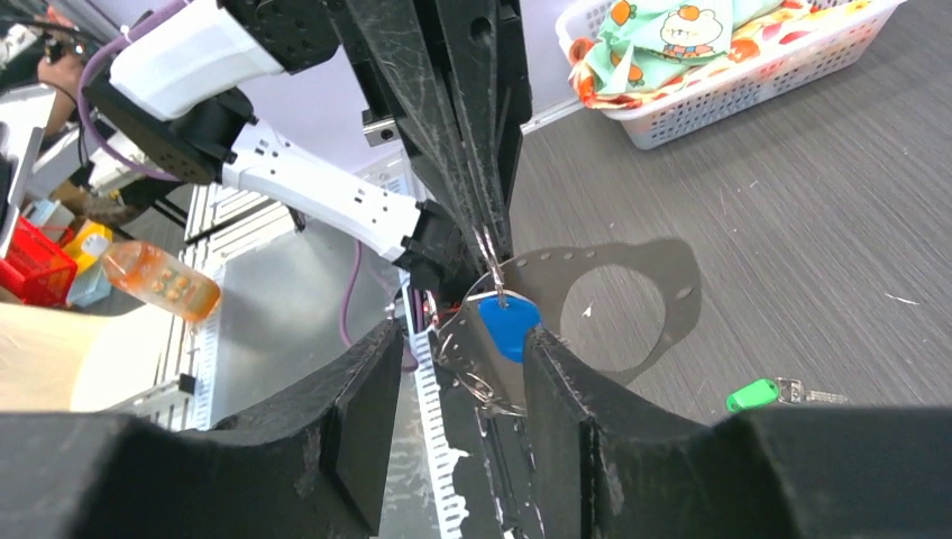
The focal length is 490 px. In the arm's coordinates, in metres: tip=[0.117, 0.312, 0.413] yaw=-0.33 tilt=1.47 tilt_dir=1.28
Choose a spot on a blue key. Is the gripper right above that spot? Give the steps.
Blue key: at (513, 319)
Spot straight below the gripper: (616, 512)
Gap right in the picture ≈ 0.008 m, after correcting for the viewing angle (in raw pixels, the point is left of the landing spot)
Gap up in the picture ≈ 0.019 m
Picture right, in the arm's axes = (cos(yaw), sin(yaw)) = (cos(-0.33), sin(-0.33)) = (0.946, -0.324)
Picture up, in the arm's axes = (-sin(yaw), cos(yaw)) = (0.324, 0.946)
Move = gap right · picture right + gap up · picture up = 0.008 · (0.946, -0.324) + 0.019 · (0.324, 0.946) = (0.014, 0.015) m
Goal = tip + move = (0.117, 0.312) + (0.014, 0.015) = (0.131, 0.327) m
Length of the move = √(0.014² + 0.015²) = 0.021 m
Lined up (within 0.02 m)? 0.021 ≥ 0.02, so no
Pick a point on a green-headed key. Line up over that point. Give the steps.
Green-headed key: at (754, 395)
Spot straight below the gripper: (616, 512)
Gap right in the picture ≈ 0.145 m
Gap up in the picture ≈ 0.092 m
Picture right, in the arm's axes = (cos(yaw), sin(yaw)) = (cos(-0.33), sin(-0.33)) = (0.946, -0.324)
Picture up, in the arm's axes = (-sin(yaw), cos(yaw)) = (0.324, 0.946)
Move = gap right · picture right + gap up · picture up = 0.145 · (0.946, -0.324) + 0.092 · (0.324, 0.946) = (0.167, 0.040) m
Goal = tip + move = (0.117, 0.312) + (0.167, 0.040) = (0.284, 0.352) m
Length of the move = √(0.167² + 0.040²) = 0.172 m
Lined up to begin with (within 0.02 m)? 0.172 ≥ 0.02, so no
